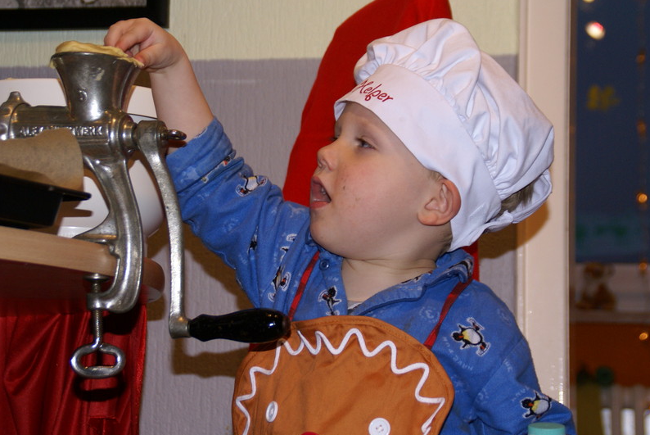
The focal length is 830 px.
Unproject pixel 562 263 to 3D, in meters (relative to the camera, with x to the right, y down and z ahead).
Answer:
(0.35, 0.07, 1.24)

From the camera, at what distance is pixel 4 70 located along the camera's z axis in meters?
1.38

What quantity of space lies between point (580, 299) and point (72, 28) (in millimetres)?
1947

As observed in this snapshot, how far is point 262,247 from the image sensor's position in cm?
98

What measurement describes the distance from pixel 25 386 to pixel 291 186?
0.41 meters

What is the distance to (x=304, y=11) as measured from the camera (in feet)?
4.42

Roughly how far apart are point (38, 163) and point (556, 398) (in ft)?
2.86

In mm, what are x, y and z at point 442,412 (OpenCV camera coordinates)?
(117, 194, 824)

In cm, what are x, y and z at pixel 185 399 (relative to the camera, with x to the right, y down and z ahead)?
(-22, 29, 130)

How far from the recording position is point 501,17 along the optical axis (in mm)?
1312

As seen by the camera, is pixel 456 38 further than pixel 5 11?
No

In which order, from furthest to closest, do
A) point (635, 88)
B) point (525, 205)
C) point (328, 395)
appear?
point (635, 88)
point (525, 205)
point (328, 395)

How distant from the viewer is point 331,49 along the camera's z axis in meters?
1.14

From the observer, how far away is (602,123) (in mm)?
2755

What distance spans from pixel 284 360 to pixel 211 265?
17.9 inches

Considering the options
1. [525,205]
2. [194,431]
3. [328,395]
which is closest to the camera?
[328,395]

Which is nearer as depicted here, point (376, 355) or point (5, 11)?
point (376, 355)

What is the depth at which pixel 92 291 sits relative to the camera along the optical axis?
65 centimetres

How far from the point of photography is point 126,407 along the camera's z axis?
0.99 metres

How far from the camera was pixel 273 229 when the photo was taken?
3.23ft

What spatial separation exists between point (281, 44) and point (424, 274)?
567 millimetres

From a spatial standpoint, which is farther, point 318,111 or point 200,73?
point 200,73

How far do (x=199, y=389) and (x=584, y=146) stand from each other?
6.19ft
